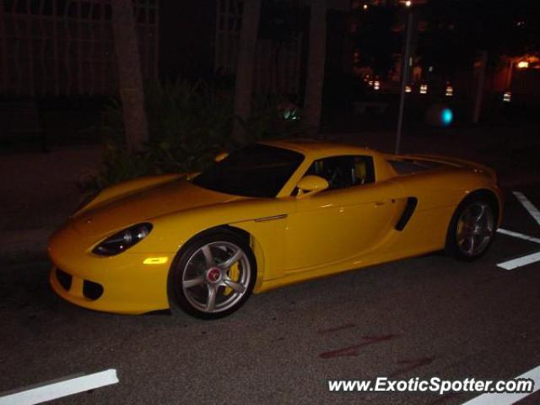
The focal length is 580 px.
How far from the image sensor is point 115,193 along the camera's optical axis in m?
5.29

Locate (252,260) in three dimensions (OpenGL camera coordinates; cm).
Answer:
(-13, -43, -433)

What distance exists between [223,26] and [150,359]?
16722 mm

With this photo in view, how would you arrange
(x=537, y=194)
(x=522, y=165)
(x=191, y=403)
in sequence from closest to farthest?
1. (x=191, y=403)
2. (x=537, y=194)
3. (x=522, y=165)

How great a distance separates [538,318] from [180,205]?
2918mm

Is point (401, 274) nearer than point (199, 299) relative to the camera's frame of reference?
No

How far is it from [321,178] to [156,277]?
4.93 feet

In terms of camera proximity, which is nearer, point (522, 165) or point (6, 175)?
point (6, 175)

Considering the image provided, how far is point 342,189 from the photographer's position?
491 cm

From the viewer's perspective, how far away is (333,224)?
4742 mm

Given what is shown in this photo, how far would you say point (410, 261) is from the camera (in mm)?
5879

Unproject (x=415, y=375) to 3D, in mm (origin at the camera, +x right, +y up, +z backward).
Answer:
(901, -1074, -3596)

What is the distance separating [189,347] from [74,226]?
4.66 ft

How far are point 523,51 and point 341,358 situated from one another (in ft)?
67.9

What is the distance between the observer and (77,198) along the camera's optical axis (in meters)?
7.59

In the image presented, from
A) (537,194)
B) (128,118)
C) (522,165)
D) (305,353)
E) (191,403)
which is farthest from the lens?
(522,165)

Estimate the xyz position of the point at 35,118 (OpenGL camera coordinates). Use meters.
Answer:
(-4.18, 1.49, -10.34)

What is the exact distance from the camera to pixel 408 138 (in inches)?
575

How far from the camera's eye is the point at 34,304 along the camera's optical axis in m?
4.53

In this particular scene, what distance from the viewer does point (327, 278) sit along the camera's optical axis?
17.3 feet

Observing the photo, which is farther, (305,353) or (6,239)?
(6,239)

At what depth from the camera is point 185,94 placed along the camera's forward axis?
8297mm

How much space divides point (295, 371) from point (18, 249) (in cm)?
345
